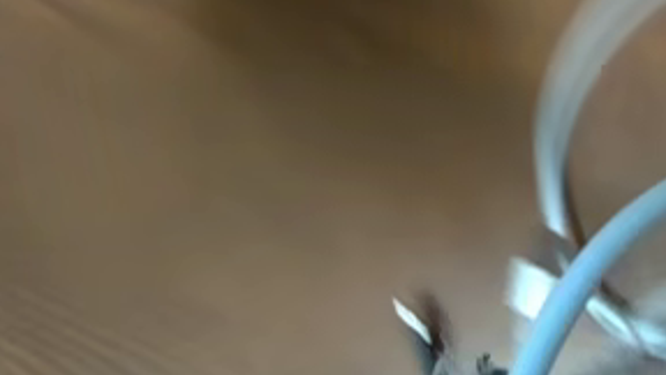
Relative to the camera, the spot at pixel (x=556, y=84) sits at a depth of 10.0 in.
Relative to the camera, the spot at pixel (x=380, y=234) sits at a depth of 11.4 in.
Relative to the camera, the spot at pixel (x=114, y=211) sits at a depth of 14.8 in.
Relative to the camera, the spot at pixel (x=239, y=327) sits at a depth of 12.8 in.
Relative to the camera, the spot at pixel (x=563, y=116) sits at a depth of 9.9 in.
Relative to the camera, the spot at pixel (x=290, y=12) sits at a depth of 12.9 in.
